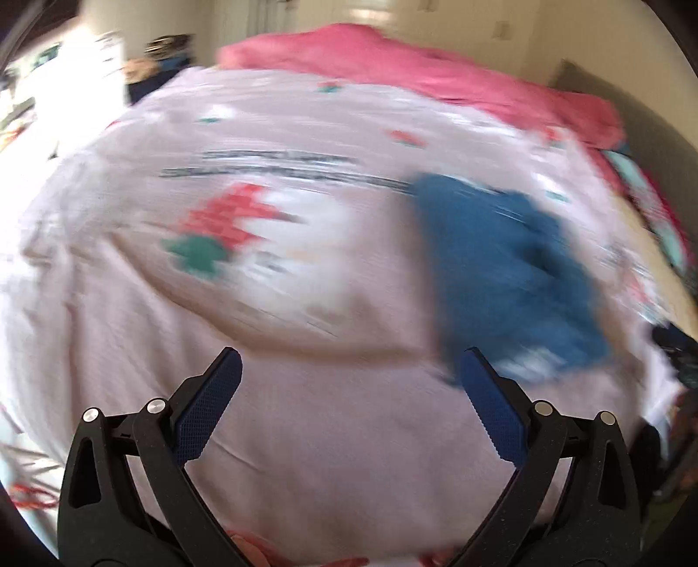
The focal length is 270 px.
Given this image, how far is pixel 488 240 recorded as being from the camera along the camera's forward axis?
171mm

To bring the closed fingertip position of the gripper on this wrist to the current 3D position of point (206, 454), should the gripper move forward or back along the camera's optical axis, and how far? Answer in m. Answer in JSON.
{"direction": "back", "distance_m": 0.024}

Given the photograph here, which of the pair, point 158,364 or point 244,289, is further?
point 244,289

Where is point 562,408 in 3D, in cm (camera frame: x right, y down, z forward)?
(16.5, 10.1, 13.9)

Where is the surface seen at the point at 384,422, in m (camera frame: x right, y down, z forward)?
(0.020, 0.081, 0.133)

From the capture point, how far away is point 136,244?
169 millimetres

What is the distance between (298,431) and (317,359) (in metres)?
0.04

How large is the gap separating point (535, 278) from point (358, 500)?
0.17 meters

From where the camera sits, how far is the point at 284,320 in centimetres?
16.0

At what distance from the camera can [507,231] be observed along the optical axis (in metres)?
0.19

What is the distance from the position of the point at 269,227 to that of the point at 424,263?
12.7 centimetres

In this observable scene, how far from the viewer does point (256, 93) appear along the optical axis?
16.16 inches

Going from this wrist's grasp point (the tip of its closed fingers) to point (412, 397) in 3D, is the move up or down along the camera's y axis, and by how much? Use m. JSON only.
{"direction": "down", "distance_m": 0.036}

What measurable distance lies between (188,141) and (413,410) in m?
0.39

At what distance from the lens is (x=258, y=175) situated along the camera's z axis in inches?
9.84

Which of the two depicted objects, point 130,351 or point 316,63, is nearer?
point 130,351

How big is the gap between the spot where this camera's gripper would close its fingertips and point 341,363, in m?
0.02

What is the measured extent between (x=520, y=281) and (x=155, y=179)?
35.1 cm

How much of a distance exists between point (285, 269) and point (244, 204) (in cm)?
8.8

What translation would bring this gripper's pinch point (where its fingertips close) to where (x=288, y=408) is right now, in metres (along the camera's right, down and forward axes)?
(-0.032, 0.036, 0.000)

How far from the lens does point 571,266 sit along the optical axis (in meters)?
0.15

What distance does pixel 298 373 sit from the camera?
143 millimetres

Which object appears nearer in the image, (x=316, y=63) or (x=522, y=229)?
(x=522, y=229)

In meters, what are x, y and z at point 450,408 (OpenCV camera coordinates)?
(0.062, 0.080, 0.141)

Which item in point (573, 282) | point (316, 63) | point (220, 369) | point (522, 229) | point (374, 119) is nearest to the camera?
point (220, 369)

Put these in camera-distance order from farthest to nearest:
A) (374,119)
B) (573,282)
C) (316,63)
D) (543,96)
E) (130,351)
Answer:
1. (543,96)
2. (316,63)
3. (374,119)
4. (573,282)
5. (130,351)

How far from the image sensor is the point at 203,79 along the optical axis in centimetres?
46.8
